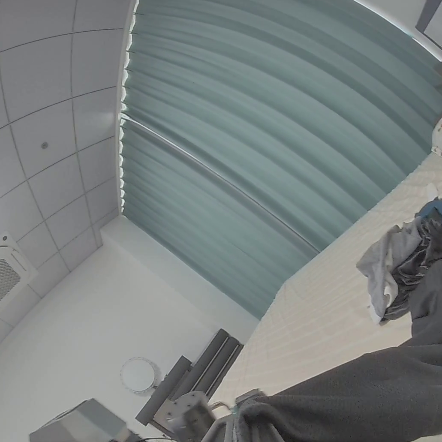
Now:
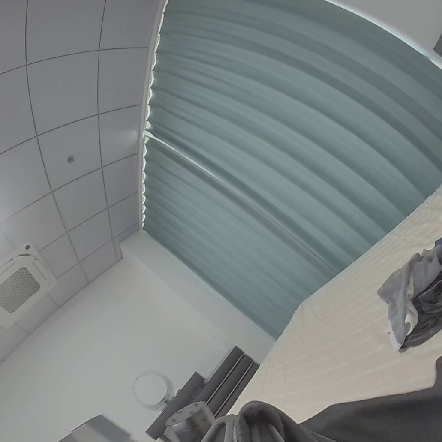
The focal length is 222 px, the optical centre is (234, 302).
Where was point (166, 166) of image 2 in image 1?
[144, 149]
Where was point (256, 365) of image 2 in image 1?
[241, 346]
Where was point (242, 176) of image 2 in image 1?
[221, 156]
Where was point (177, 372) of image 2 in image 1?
[164, 358]
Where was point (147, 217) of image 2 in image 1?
[126, 202]
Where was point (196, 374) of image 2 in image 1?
[183, 358]
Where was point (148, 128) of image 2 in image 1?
[123, 110]
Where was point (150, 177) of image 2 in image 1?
[127, 160]
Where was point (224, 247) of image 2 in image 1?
[205, 229]
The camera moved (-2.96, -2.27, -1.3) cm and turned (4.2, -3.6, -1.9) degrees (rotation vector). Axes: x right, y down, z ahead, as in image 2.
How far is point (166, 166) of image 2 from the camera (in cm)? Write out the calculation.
Match in image 1: (144, 149)
Lens distortion: too large to triangulate
Depth ≈ 227.9 cm
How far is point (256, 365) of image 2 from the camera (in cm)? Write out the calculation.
Match in image 1: (241, 346)
Lens distortion: small
With the camera's turn undone = (241, 346) rotated by (-4.2, 3.6, 1.9) degrees = (253, 364)
Shift in x = 253 - 256 = -3 px, too small to triangulate
Depth ≈ 312.6 cm
